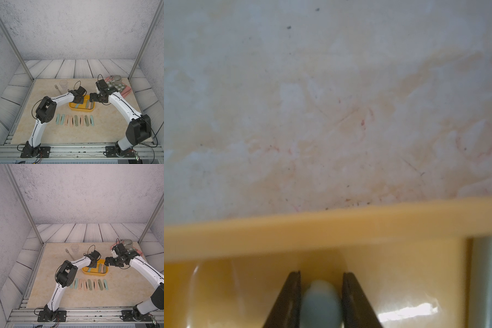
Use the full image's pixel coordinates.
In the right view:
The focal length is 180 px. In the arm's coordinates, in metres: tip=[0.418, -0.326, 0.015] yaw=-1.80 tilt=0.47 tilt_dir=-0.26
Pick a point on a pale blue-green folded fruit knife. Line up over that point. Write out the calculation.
Pale blue-green folded fruit knife: pixel (321, 307)
Going straight down, the gripper lands at: (313, 272)
Error right in the image ≈ 0.003 m
Error up in the image ≈ -0.005 m
Image right, in the arm's axes = (cos(yaw), sin(yaw)) = (cos(-1.80), sin(-1.80)) = (-0.227, -0.974)
Image up, in the arm's axes = (-sin(yaw), cos(yaw)) = (0.974, -0.227)
Move = error right × image right + error up × image up = 0.003 × (-0.227, -0.974) + (-0.005) × (0.974, -0.227) = (-0.006, -0.002) m
New position = tip + move = (0.418, -0.326) + (-0.006, -0.002) = (0.412, -0.328) m
Length of the move = √((-0.006)² + (-0.002)²) = 0.006 m
Lined up before moving (within 0.02 m)? 0.006 < 0.02, so yes
